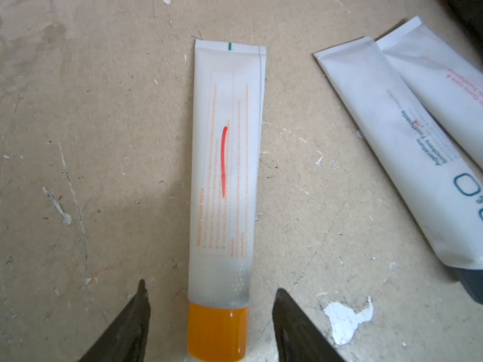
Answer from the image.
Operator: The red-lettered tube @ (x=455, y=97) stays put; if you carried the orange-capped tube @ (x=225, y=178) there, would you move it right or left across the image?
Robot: right
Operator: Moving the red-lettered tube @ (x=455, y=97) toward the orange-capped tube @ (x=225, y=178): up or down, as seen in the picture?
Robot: down
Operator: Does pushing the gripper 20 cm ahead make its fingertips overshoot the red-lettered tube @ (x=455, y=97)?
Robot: yes
